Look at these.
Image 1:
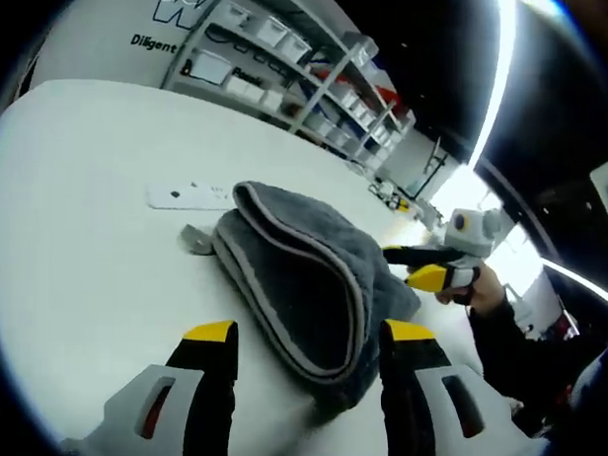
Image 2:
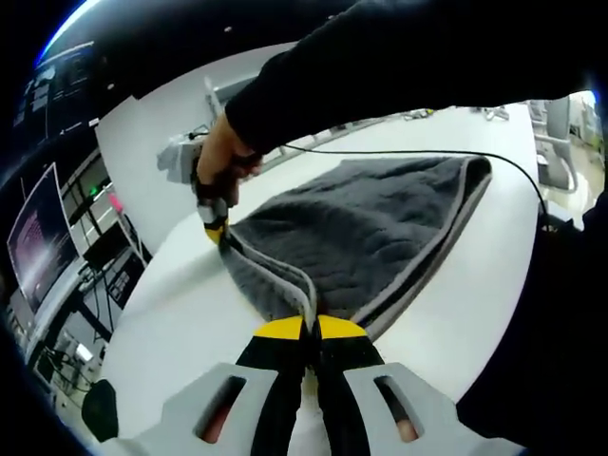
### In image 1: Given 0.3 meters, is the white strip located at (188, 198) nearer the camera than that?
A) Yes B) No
A

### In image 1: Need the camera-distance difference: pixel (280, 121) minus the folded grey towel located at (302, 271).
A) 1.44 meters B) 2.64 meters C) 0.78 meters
B

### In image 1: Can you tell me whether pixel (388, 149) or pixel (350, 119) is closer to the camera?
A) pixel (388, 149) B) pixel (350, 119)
B

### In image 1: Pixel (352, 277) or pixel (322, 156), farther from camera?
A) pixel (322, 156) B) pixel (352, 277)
A

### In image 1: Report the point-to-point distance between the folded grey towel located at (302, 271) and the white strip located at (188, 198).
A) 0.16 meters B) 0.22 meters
A

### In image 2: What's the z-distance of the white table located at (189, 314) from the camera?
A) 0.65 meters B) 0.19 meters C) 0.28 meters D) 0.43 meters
B

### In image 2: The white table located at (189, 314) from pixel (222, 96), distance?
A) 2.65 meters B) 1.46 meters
A

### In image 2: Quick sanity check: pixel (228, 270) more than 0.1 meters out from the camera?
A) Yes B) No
A

